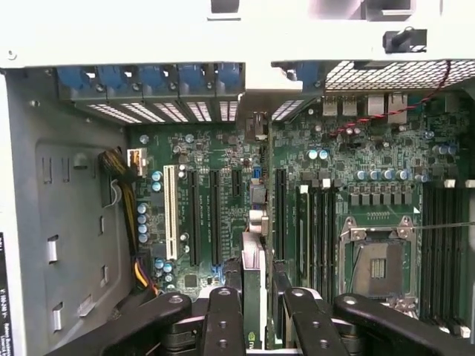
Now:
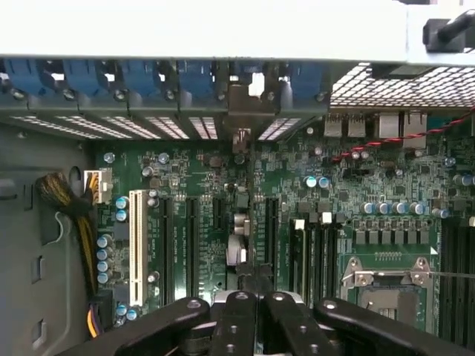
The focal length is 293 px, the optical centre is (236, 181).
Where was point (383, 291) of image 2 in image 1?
[374, 244]
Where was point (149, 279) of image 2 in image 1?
[181, 238]
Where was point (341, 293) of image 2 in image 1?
[339, 247]
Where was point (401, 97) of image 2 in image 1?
[384, 81]
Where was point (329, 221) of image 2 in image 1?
[328, 186]
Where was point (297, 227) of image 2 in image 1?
[302, 191]
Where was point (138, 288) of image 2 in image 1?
[173, 245]
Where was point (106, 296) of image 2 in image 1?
[146, 253]
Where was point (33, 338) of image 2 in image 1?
[100, 278]
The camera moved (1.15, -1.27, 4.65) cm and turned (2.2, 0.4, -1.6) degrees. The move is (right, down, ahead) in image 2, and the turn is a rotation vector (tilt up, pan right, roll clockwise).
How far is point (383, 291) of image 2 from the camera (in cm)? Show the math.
In image 1: (374, 244)
Lens distortion: small
Without the rotation = (374, 244) rotated by (-2.2, -0.4, 1.6) degrees = (371, 259)
Parallax in y = 259 − 291 = -32 px
Pixels from centre = 259 − 181 = 78 px
Depth = (focal length × move down − pixels from centre × move ahead) / parallax = (293 × (-1.27) − 78 × 4.65) / (-32) = (-372.11 − 362.7) / (-32) = -734.81 / (-32) = 23.0 cm
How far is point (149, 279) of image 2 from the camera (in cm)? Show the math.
In image 1: (181, 238)
Lens distortion: small
Without the rotation = (181, 238) rotated by (-2.2, -0.4, 1.6) degrees = (177, 248)
Parallax in y = 248 − 279 = -31 px
Pixels from centre = 248 − 181 = 67 px
Depth = (focal length × move down − pixels from centre × move ahead) / parallax = (293 × (-1.27) − 67 × 4.65) / (-31) = (-372.11 − 311.55) / (-31) = -683.66 / (-31) = 22.1 cm
